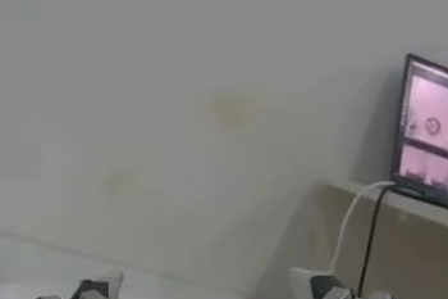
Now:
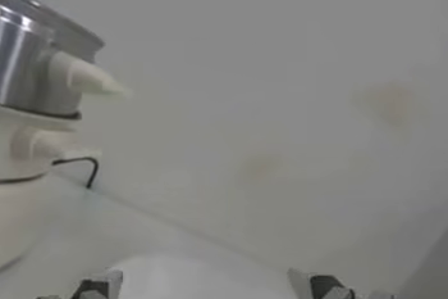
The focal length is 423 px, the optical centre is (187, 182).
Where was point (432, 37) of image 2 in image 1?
[259, 50]
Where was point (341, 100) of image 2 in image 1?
[187, 111]
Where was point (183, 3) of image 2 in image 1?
[27, 26]
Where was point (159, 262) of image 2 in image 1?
[13, 287]
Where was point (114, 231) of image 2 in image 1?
out of view
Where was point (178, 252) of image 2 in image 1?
[41, 272]
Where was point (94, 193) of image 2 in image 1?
out of view
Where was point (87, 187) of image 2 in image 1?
out of view
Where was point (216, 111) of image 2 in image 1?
[73, 129]
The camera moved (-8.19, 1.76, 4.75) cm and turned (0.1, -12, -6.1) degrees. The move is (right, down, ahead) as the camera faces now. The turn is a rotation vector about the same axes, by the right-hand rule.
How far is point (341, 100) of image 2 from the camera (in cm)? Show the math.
Same point in image 1: (187, 111)
Lens distortion: small
Corrected for the turn = (187, 111) rotated by (-0.1, 12, 6.1) degrees = (285, 115)
Shift in x = 285 - 341 = -56 px
Pixels from centre = 285 - 187 = 98 px
Depth = (focal length * move right - pixels from centre * move ahead) / shift = (423 * (-8.19) - 98 * 4.75) / (-56) = (-3464.37 - 465.5) / (-56) = -3929.87 / (-56) = 70.2 cm
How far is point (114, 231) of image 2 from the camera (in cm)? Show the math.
Same point in image 1: out of view, so can't triangulate
Depth ~ 58.3 cm
